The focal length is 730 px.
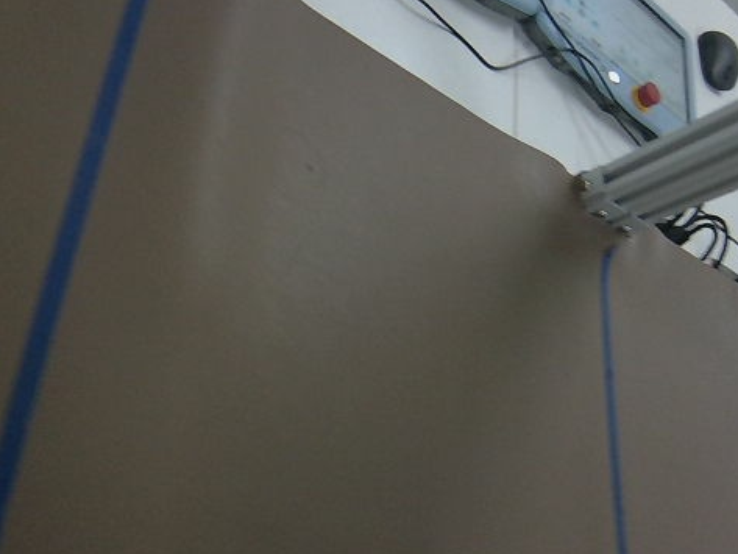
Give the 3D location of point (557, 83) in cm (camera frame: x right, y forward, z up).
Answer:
(21.8, 85.1, 22.4)

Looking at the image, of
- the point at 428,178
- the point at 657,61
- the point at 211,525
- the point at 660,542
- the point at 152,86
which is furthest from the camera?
the point at 657,61

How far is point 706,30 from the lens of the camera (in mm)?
1189

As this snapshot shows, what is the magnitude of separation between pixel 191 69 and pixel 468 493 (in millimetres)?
294

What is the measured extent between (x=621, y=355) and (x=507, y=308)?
12.9cm

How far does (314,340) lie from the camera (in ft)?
1.309

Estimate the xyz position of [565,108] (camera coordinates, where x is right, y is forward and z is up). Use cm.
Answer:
(22.6, 84.7, 19.4)

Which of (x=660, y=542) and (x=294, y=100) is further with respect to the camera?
(x=660, y=542)

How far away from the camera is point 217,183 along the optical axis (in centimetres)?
39.1

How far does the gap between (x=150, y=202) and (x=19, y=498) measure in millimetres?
151

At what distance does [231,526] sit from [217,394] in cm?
6.3

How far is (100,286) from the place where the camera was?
33.4 cm

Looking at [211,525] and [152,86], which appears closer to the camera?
[211,525]

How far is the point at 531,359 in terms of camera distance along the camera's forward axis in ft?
1.662

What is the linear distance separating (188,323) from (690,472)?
43.7 centimetres

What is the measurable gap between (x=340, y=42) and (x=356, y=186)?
0.341 feet

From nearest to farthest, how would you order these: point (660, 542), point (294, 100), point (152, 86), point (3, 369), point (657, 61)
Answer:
point (3, 369)
point (152, 86)
point (294, 100)
point (660, 542)
point (657, 61)

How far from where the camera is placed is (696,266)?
2.290ft

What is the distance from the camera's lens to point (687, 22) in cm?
114.7

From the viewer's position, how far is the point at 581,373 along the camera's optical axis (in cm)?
53.7

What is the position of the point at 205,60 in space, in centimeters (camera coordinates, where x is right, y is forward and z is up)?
(-9.3, 41.0, 12.3)

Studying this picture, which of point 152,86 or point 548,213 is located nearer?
point 152,86

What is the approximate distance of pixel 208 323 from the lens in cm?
36.3
